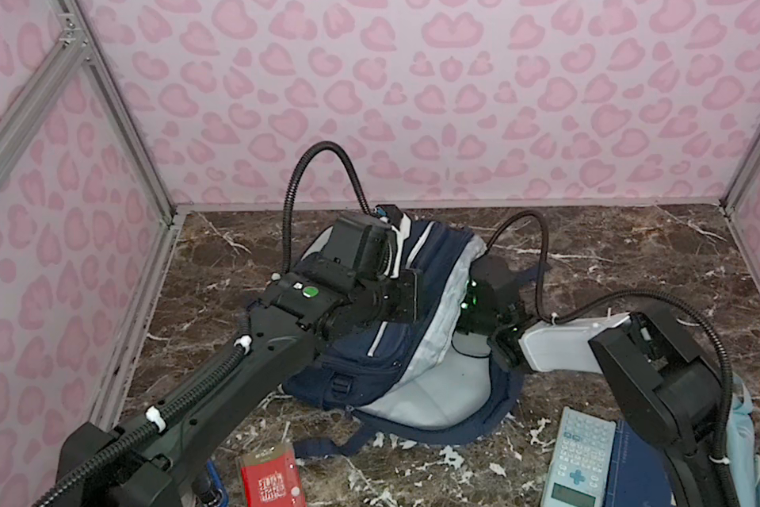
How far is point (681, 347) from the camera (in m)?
0.61
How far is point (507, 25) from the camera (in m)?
0.98
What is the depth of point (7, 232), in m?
0.82
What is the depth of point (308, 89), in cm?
106.3
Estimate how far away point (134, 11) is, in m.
0.95
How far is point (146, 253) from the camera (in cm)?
121.1
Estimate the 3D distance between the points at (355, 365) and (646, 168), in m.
0.73
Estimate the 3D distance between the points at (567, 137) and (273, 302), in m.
0.77
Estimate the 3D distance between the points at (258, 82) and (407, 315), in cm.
56.6
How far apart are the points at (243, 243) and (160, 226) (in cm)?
22.6
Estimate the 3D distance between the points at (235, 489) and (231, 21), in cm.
73.0
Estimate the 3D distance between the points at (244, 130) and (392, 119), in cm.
28.2
